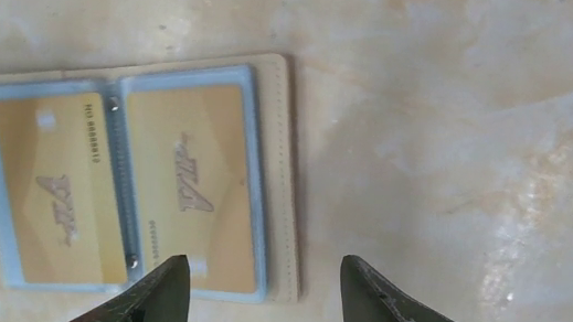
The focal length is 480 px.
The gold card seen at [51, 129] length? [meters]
0.089 meters
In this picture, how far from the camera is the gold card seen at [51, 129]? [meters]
0.218 meters
